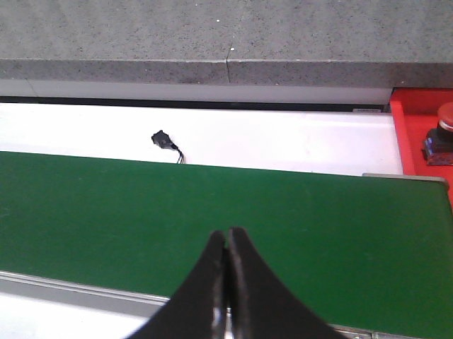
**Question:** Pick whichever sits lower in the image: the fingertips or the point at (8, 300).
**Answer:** The point at (8, 300).

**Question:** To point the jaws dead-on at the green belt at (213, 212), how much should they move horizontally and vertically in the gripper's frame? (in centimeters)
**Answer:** Left by 1.6 cm, down by 10.0 cm.

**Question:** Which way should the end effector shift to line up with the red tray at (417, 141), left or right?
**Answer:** Right.

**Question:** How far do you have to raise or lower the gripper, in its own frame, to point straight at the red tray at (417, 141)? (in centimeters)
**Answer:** Down by 6.6 cm.

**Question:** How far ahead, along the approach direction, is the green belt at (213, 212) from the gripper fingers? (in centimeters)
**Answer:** Around 21.1 cm.

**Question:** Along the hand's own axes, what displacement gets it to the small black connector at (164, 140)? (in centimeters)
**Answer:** Left by 9.4 cm, down by 7.9 cm, forward by 39.0 cm.

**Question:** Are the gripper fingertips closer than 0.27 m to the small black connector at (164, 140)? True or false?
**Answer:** False.

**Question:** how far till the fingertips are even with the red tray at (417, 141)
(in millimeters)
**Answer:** Around 342 mm.

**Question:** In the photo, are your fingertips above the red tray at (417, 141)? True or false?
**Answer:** False.

